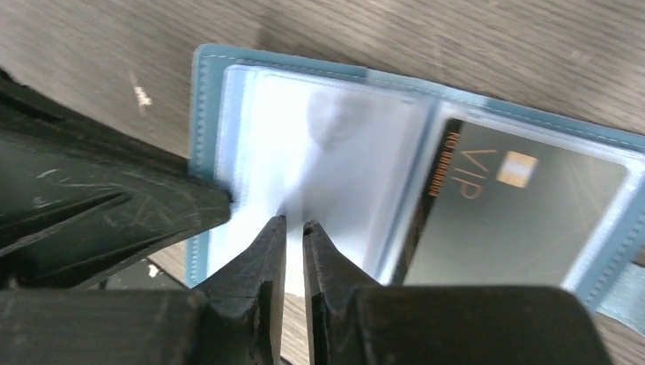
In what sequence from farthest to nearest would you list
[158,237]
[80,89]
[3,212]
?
[80,89] → [158,237] → [3,212]

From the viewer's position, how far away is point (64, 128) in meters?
0.114

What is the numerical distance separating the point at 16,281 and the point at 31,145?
4.9 centimetres

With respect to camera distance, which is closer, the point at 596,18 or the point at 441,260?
the point at 596,18

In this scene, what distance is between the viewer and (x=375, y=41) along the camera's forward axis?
138 mm

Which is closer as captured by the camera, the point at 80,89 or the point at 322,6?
the point at 322,6

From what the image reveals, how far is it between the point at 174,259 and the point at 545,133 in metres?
0.199

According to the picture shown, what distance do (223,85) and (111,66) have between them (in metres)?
0.105

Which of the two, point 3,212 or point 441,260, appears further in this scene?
point 441,260

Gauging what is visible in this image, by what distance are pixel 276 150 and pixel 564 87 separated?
0.309ft

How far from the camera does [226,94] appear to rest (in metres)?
0.125

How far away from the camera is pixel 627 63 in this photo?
114mm

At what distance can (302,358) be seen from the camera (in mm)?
211

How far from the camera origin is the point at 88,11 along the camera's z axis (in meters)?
0.184

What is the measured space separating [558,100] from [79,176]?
0.152 metres

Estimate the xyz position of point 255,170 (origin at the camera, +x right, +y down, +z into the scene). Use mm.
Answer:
(-24, -4, 139)

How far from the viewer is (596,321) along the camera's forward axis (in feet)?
0.469

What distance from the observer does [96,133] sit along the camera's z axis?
0.121 metres

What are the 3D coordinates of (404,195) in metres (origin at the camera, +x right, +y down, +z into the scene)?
(0.030, 0.005, 0.139)

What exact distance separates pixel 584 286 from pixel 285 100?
0.120 m

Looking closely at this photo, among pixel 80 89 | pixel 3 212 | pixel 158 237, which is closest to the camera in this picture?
pixel 3 212

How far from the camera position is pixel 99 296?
0.108ft

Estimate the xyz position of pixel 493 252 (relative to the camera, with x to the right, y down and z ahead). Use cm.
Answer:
(6.1, 2.5, 13.9)
